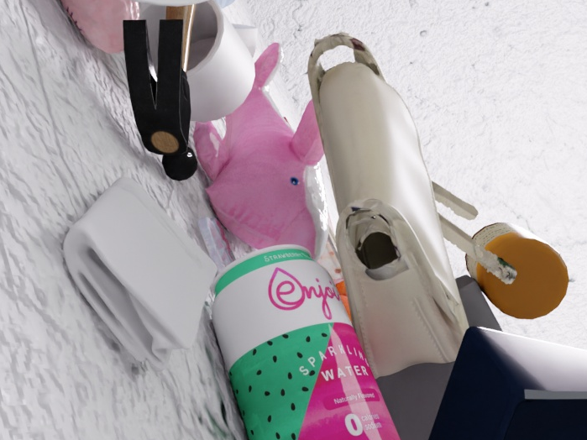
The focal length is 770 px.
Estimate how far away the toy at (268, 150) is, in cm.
75.5
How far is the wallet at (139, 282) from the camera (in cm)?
40.7
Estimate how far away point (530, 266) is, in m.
0.662
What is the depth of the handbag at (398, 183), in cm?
58.7
